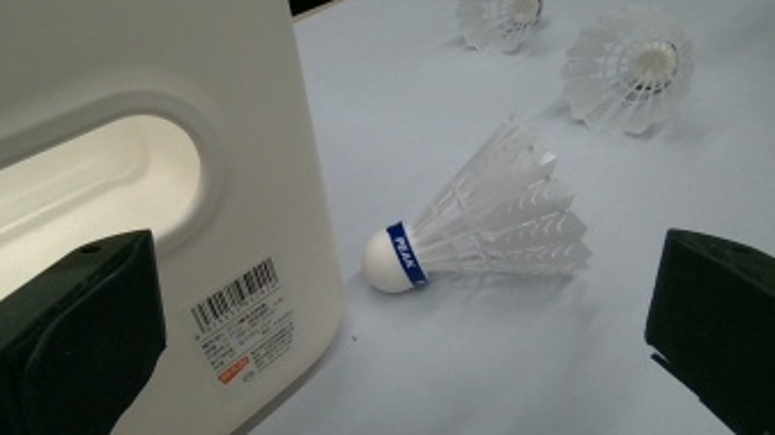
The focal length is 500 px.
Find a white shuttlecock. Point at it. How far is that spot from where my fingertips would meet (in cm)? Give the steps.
Where the fingertips would meet: pixel (415, 274), depth ≈ 11.2 cm
White shuttlecock: pixel (628, 67), depth ≈ 27.2 cm
Forward = object depth − fingertip depth = 27.2 − 11.2 = 16.0 cm
Right of the fingertips ≈ 13.3 cm
Down from the fingertips ≈ -10.4 cm
Straight-line distance = √(forward² + right² + down²) = √(16.0² + 13.3² + (-10.4)²) = 23.3 cm
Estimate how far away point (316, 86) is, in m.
0.38
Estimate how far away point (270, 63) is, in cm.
11.2
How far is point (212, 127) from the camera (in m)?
0.10
